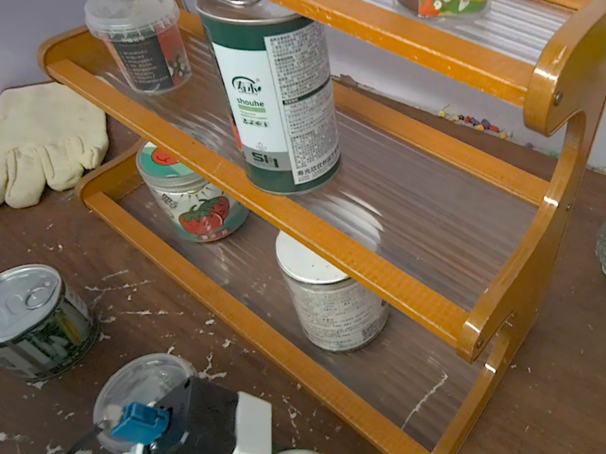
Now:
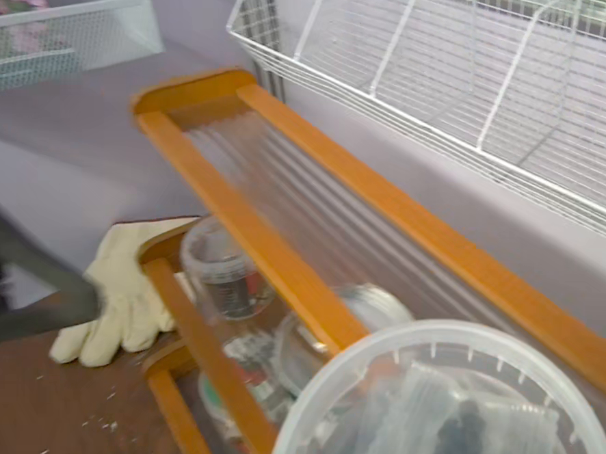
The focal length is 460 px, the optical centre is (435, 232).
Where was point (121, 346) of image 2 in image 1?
[47, 185]
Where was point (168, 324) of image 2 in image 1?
[92, 162]
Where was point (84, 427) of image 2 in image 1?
[30, 253]
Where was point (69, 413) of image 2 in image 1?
[10, 246]
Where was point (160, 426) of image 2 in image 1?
[108, 240]
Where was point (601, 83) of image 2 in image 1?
out of view
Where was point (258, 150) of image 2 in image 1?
out of view
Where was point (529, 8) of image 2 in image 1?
out of view
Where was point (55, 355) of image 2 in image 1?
out of view
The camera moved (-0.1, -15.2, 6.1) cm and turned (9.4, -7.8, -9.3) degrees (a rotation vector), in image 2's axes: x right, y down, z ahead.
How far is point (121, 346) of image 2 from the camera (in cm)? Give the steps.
In image 1: (47, 185)
Lens distortion: small, but non-square pixels can throw off triangulation
Estimated depth ≈ 56.2 cm
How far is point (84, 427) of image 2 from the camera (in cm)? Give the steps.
In image 1: (30, 253)
Lens distortion: small, but non-square pixels can throw off triangulation
Estimated depth ≈ 48.8 cm
